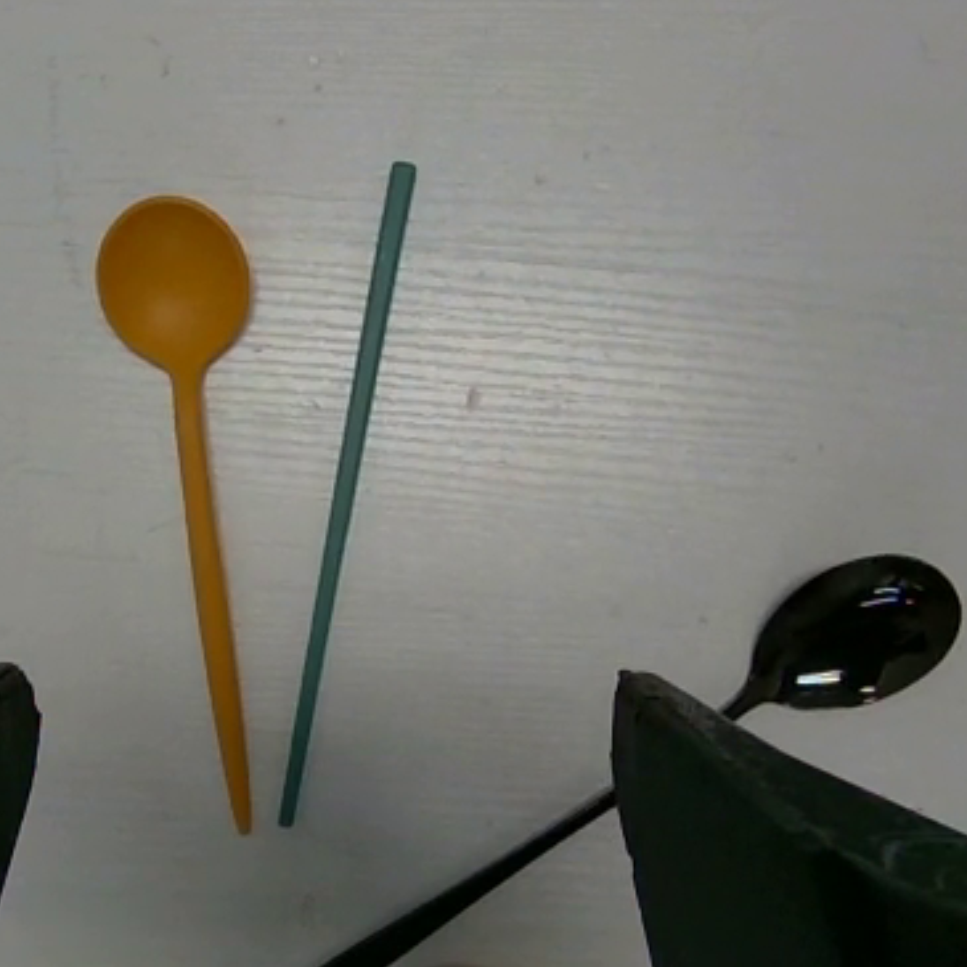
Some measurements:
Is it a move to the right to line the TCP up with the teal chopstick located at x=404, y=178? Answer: Yes.
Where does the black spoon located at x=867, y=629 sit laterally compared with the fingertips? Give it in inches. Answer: Right: 5.5 in.
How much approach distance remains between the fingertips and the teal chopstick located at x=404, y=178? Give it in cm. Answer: 18.5 cm.
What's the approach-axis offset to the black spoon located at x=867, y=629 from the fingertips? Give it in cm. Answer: 8.1 cm.
